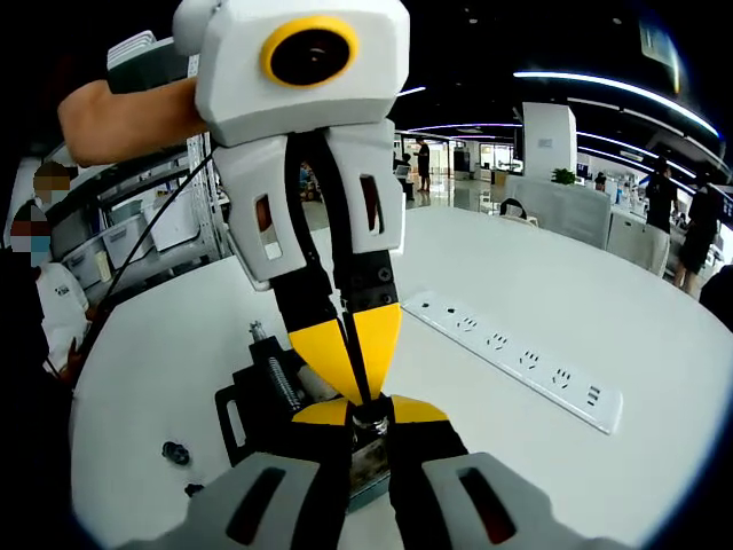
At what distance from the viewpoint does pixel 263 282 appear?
0.091 meters

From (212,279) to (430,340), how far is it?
1.455 ft

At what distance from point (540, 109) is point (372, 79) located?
15.856ft

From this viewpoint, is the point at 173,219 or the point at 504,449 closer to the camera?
the point at 504,449

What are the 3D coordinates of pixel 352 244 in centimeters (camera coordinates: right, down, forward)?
(-0.8, -1.6, 9.9)

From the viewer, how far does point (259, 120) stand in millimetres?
67

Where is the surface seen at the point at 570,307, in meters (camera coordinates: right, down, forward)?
(0.290, 0.034, 0.261)

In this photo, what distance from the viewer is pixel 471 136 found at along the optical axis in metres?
4.558

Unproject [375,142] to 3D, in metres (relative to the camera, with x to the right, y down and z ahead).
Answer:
(0.002, -0.064, 0.096)

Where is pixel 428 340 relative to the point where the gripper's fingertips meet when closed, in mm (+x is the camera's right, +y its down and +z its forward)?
(57, -2, 119)

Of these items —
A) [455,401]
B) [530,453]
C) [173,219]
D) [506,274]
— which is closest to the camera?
[530,453]

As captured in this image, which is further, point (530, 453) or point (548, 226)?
point (548, 226)

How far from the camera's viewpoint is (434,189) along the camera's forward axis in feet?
15.546

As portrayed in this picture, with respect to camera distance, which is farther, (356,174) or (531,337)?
(531,337)

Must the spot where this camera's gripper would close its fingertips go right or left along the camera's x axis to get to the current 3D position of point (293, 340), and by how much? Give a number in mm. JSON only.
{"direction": "left", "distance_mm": 36}

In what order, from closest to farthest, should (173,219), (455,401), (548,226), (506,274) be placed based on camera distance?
(455,401)
(506,274)
(548,226)
(173,219)

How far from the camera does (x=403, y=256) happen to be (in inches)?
17.94

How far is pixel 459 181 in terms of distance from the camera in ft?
15.752

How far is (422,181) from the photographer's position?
477.0cm

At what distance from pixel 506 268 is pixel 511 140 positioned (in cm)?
559.4

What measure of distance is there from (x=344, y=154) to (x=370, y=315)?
7.1 centimetres

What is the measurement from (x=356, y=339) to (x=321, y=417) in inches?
1.45

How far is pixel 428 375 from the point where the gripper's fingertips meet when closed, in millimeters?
94

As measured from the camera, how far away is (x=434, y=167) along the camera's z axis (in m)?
4.898

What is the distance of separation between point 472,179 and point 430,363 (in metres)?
5.691

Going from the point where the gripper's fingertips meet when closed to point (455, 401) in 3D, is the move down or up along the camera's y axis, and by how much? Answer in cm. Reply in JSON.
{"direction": "down", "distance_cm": 3.5}

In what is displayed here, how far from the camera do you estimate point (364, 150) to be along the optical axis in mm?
96
